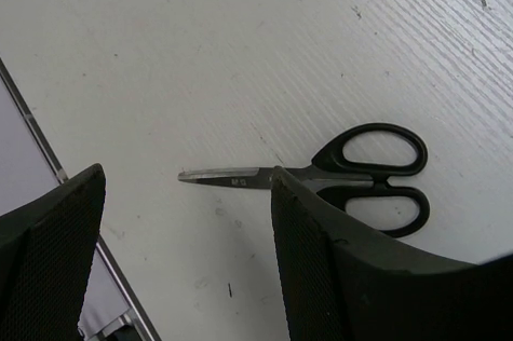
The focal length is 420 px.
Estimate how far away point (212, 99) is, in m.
0.289
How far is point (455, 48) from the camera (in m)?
0.222
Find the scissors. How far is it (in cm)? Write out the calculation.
Location: (339, 179)
Opposite edges: (355, 198), (394, 125)
Apparent size = √((394 - 355)² + (198 - 125)²) = 83 px
True size ≈ 4.6 cm
Depth = focal length · true size / apparent size = 420 · 4.6 / 83 = 23.3 cm
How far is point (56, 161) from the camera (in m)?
0.359
